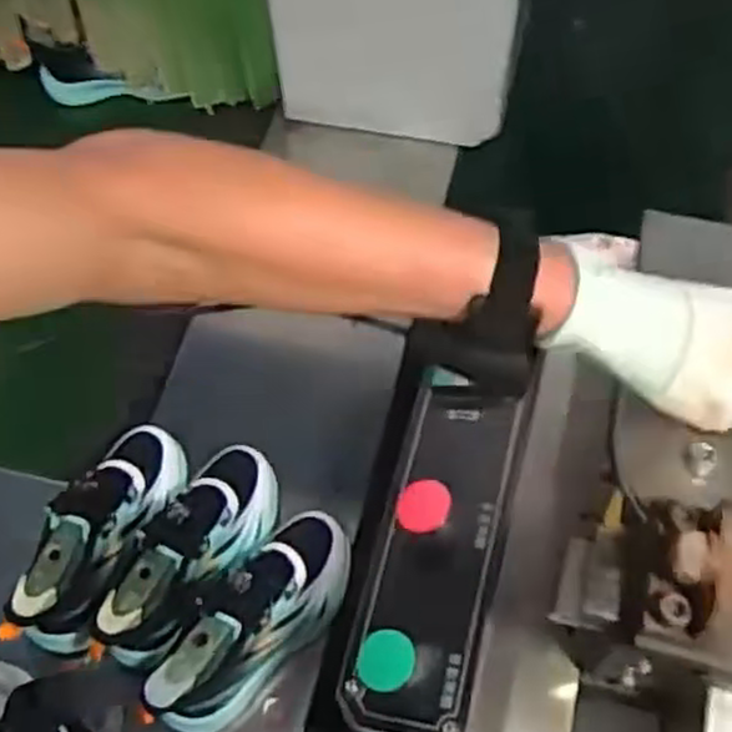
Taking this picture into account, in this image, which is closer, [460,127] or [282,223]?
[282,223]

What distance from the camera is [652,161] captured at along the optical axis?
3.503 ft

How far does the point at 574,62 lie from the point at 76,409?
81.8 cm

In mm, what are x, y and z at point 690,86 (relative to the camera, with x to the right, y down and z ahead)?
(358, -308, 1019)

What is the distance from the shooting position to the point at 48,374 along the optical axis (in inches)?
51.38

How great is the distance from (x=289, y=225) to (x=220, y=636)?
0.44m

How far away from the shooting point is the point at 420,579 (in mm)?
634

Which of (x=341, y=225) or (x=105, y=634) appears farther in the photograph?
(x=105, y=634)

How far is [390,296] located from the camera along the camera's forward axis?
44.4cm

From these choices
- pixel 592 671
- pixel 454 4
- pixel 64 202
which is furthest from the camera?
pixel 454 4

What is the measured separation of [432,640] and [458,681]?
33 mm

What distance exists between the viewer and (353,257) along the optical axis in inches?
17.00

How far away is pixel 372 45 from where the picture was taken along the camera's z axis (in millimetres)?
1015

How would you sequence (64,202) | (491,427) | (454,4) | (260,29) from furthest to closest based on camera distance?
(260,29), (454,4), (491,427), (64,202)

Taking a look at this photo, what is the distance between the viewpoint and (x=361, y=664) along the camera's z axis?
60.4cm

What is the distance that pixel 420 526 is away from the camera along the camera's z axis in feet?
2.12

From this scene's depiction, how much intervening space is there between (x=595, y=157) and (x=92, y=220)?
0.82 meters

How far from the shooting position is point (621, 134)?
3.510 feet

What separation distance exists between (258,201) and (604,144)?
76.5 cm

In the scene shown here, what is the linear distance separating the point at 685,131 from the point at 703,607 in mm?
733

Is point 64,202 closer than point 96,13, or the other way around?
point 64,202

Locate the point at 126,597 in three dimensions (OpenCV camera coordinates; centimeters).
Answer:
(-20.1, 19.4, 75.9)

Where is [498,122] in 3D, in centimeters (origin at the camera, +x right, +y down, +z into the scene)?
(15.8, -29.1, 109.9)
